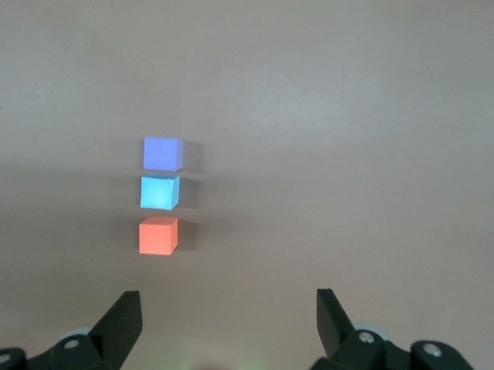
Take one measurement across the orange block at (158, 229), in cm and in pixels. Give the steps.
True size ≈ 7.6 cm
Edges: (158, 216), (158, 253)
Size in pixels = 253 - 216 = 37 px
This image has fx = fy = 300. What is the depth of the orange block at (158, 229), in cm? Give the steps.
Distance = focal length · true size / size in pixels = 300 · 7.6 / 37 = 61.6 cm
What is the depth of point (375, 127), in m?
0.604
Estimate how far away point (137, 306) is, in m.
0.158
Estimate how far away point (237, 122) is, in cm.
60.3
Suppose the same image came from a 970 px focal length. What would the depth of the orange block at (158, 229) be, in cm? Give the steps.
Distance = focal length · true size / size in pixels = 970 · 7.6 / 37 = 199.2 cm
